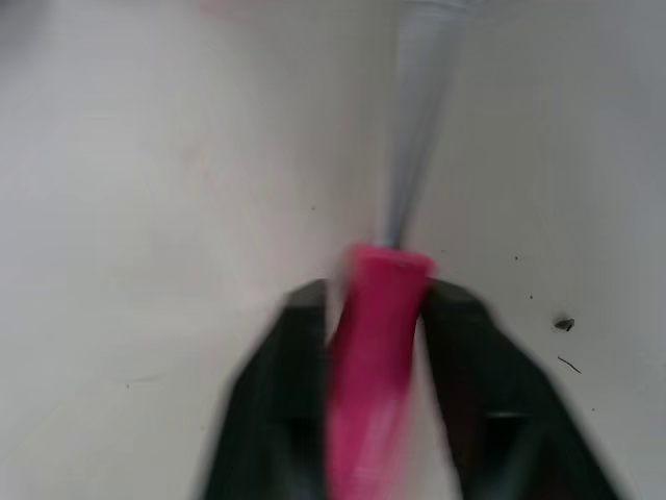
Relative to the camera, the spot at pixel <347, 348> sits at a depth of 3.5 inches.
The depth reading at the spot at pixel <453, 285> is 3.5 inches.
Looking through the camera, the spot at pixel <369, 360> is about 3.5 inches away.
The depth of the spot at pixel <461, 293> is 3.4 inches.
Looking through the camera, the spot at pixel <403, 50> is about 3.5 inches away.
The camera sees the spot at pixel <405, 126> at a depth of 3.6 inches.
